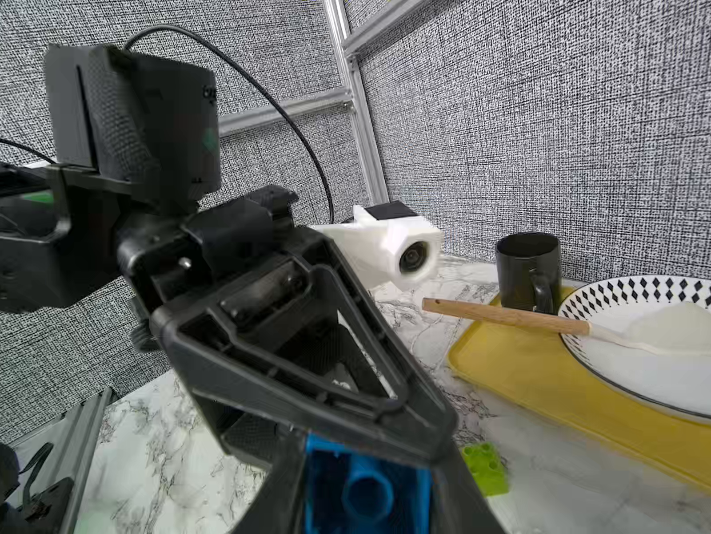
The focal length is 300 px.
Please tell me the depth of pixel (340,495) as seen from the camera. I'd estimate 8 centimeters.
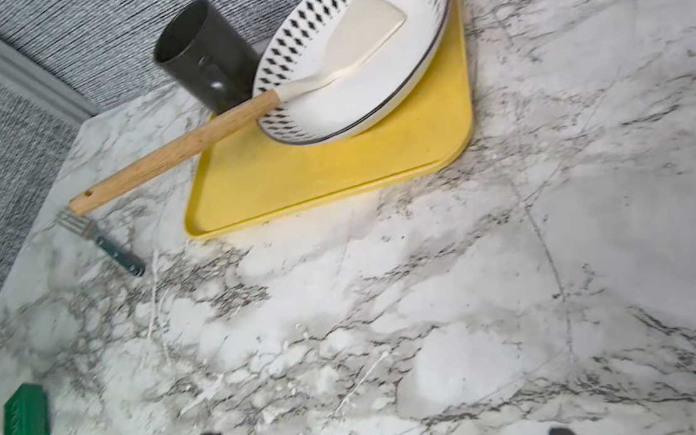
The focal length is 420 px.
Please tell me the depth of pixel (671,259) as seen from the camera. I'd estimate 20 centimeters.
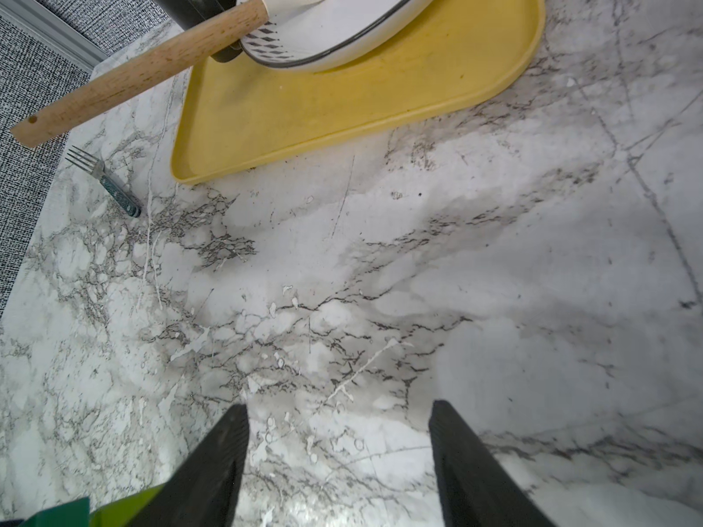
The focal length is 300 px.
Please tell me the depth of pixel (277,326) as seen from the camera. I'd estimate 20 centimeters.
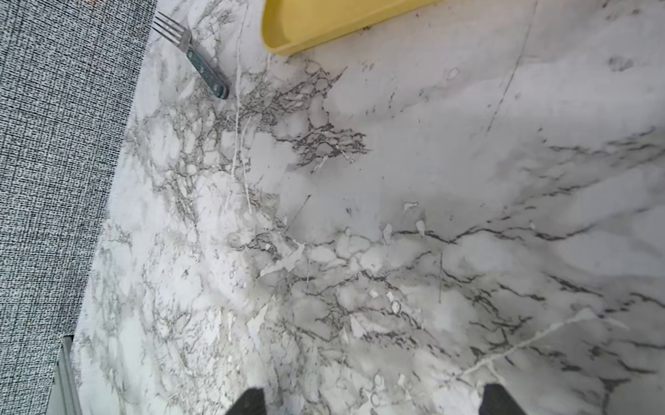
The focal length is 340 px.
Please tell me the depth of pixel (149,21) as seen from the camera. I'd estimate 66 centimeters.
